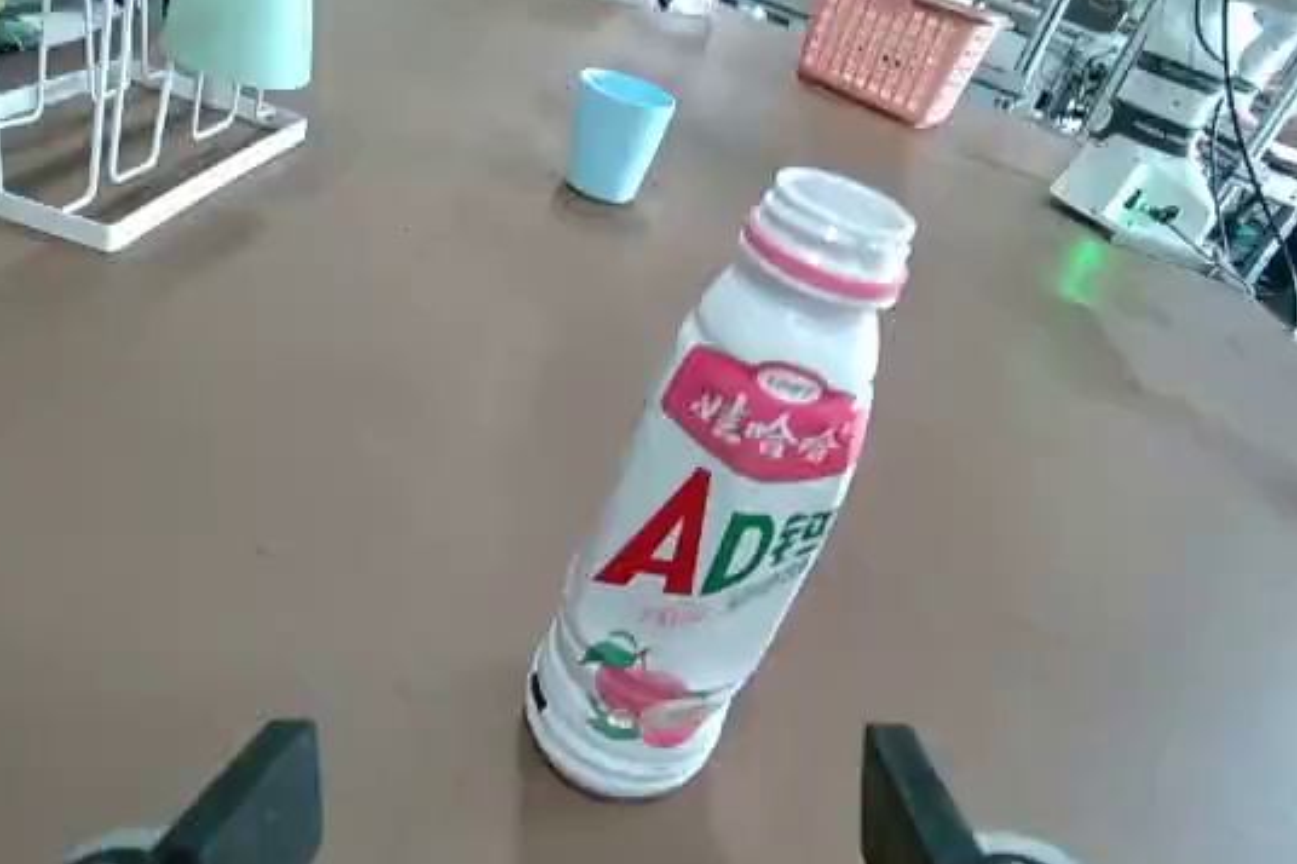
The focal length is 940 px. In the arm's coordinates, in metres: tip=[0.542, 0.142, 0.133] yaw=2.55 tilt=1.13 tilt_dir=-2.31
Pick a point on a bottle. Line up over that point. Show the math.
Bottle: at (688, 574)
Where the gripper would land: below the picture
Gap right in the picture ≈ 0.029 m
Gap up in the picture ≈ 0.087 m
Picture right, in the arm's axes = (cos(yaw), sin(yaw)) = (cos(2.55), sin(2.55)) = (-0.830, 0.558)
Picture up, in the arm's axes = (-sin(yaw), cos(yaw)) = (-0.558, -0.830)
Move = gap right × picture right + gap up × picture up = 0.029 × (-0.830, 0.558) + 0.087 × (-0.558, -0.830) = (-0.073, -0.056) m
Goal = tip + move = (0.542, 0.142) + (-0.073, -0.056) = (0.469, 0.086) m
Length of the move = √((-0.073)² + (-0.056)²) = 0.092 m
Lined up before the move (within 0.02 m)? 0.092 ≥ 0.02, so no
